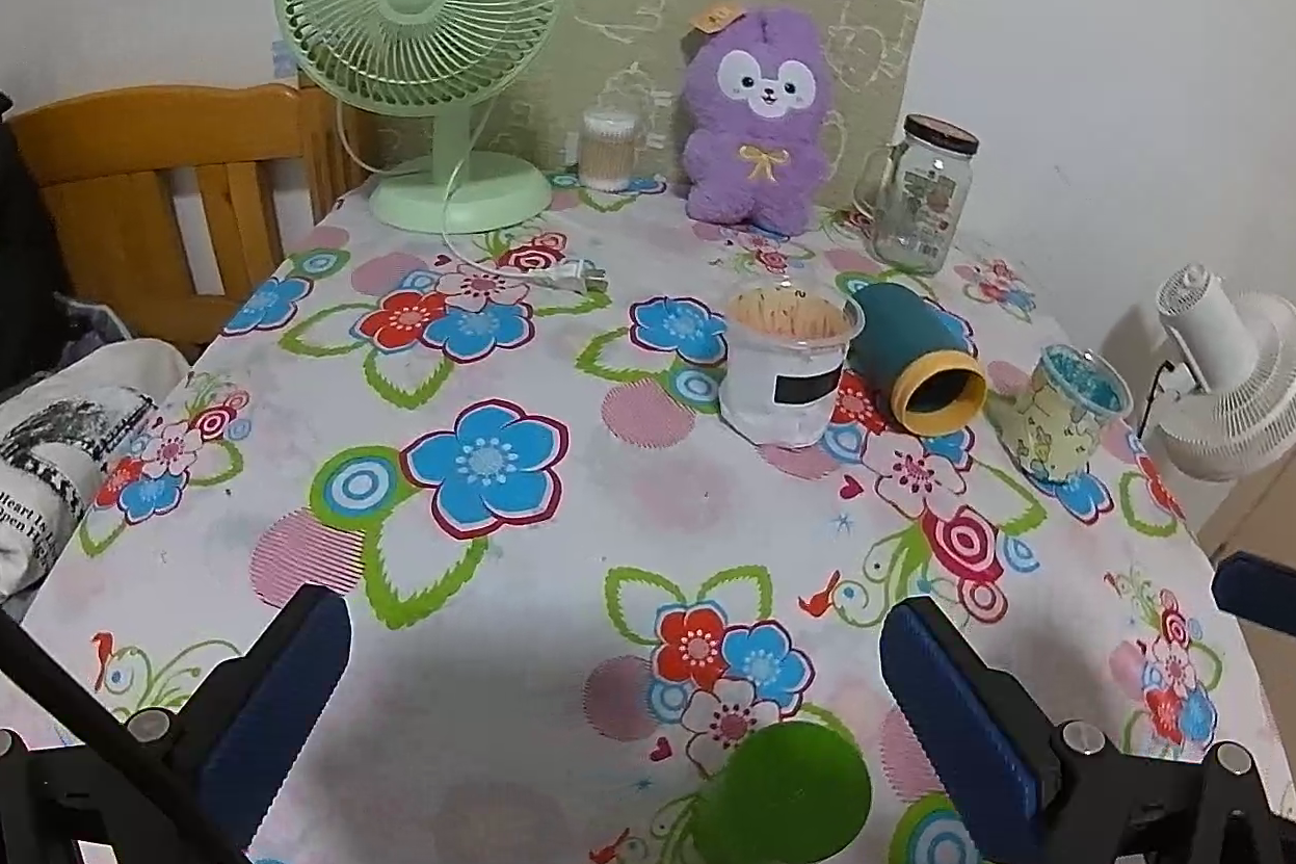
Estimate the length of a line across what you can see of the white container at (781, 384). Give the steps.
True span ≈ 6.1 cm
Opposite edges: (727, 349), (838, 380)
Span in pixels = √((838 - 727)² + (380 - 349)²) = 115 px
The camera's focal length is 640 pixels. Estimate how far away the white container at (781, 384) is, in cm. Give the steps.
Distance from the camera = focal length · true span / span in pixels = 640 · 6.1 / 115 = 33.9 cm
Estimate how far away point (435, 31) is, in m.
0.38
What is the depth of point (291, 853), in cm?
16.6
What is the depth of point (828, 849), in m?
0.15
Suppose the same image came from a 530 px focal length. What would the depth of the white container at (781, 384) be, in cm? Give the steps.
Distance from the camera = focal length · true span / span in pixels = 530 · 6.1 / 115 = 28.1 cm
